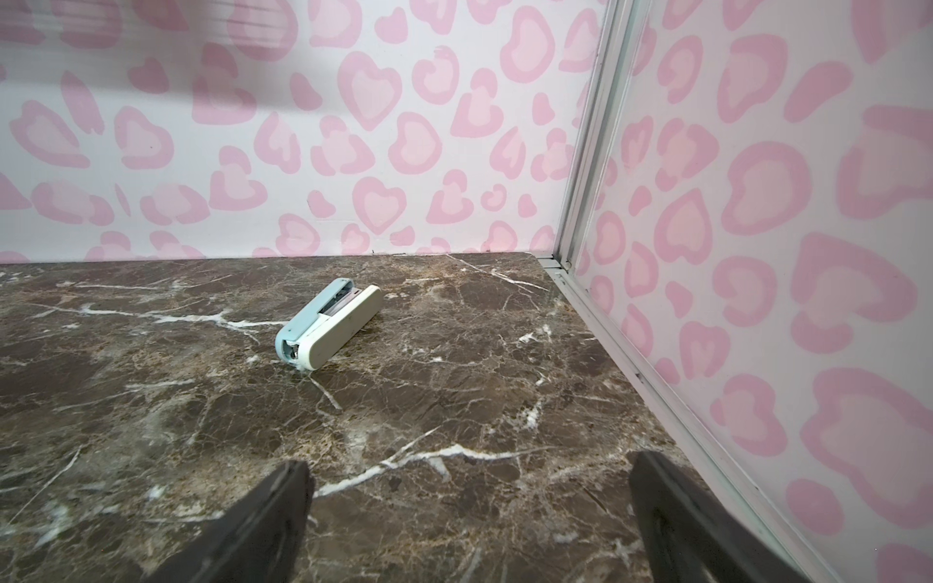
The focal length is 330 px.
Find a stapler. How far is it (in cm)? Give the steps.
Pixel: (345, 306)
Edge pixels: (286, 362), (360, 290)
Span in the image = √((360 - 286)² + (362 - 290)²) = 103 px
Physical span ≈ 9.4 cm
Distance from the camera = focal length × physical span / span in the image = 330 × 9.4 / 103 = 30.1 cm
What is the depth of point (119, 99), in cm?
35.9
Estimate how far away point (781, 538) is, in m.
0.239
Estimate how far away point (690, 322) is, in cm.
34.5
